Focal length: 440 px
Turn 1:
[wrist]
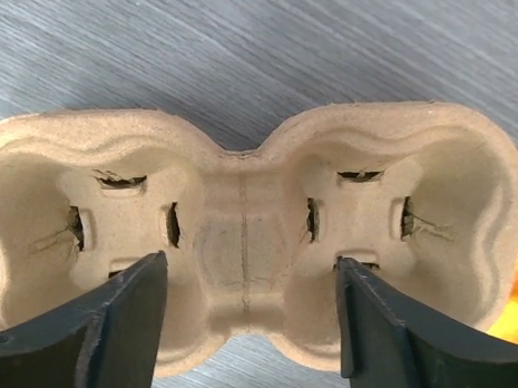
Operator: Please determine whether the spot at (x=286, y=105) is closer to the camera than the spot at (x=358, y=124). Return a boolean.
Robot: False
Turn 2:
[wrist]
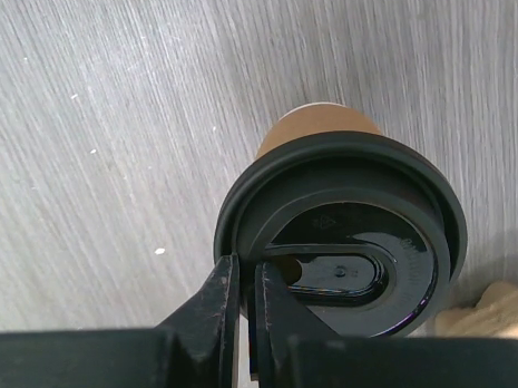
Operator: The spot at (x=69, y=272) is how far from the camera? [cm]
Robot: It's roughly 31.1 centimetres from the lens.
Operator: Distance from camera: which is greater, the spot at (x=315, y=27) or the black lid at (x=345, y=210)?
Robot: My answer is the spot at (x=315, y=27).
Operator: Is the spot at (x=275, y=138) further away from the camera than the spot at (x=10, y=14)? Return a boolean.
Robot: False
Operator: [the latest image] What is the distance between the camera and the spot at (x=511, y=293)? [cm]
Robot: The camera is 28.0 centimetres from the spot at (x=511, y=293).
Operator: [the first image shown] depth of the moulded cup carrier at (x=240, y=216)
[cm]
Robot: 15.8 centimetres from the camera.
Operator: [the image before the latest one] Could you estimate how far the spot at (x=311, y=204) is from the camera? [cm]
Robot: 18.7 centimetres from the camera.
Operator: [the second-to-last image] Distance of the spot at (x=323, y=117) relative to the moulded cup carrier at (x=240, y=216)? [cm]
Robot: About 4.6 centimetres apart.
